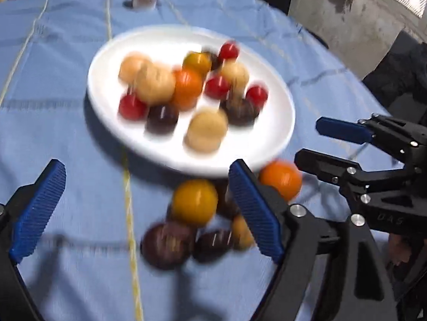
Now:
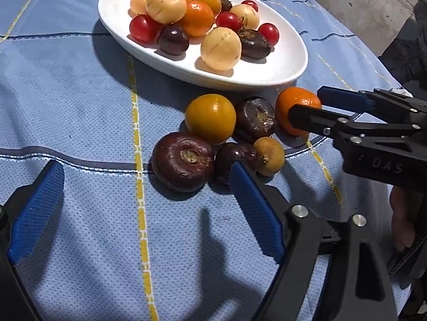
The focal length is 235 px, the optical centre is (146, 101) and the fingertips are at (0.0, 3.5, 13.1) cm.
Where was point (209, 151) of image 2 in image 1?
[190, 238]
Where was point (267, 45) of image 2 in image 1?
[254, 111]
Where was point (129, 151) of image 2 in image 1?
[123, 233]
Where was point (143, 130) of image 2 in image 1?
[135, 213]
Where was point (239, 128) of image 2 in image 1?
[220, 210]
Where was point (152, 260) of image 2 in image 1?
[145, 319]
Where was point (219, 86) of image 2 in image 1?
[204, 172]
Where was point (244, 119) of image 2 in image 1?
[225, 203]
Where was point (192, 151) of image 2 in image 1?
[176, 240]
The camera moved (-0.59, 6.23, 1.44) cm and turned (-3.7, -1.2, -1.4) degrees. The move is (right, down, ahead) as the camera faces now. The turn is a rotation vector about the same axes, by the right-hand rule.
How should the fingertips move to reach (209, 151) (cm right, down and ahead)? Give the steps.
Same point in image 1: (190, 238)
Lens distortion: too large to triangulate
Depth by eye ≈ 14.8 cm
Right of the camera ≈ 4.1 cm
Down from the camera ≈ 3.3 cm
From the fingertips = (right, down, depth) − fingertips = (4.1, 3.3, 14.8) − (0.0, 3.5, 13.1) = (4.1, -0.2, 1.7) cm
If I closed now, would that point be between the fingertips? no
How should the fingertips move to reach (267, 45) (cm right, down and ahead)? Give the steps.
Same point in image 1: (254, 111)
Lens distortion: too large to triangulate
Depth by eye ≈ 23.4 cm
Right of the camera ≈ 13.6 cm
Down from the camera ≈ -6.3 cm
From the fingertips = (right, down, depth) − fingertips = (13.6, -6.3, 23.4) − (0.0, 3.5, 13.1) = (13.6, -9.8, 10.3) cm
If I closed now, would that point be between the fingertips? no
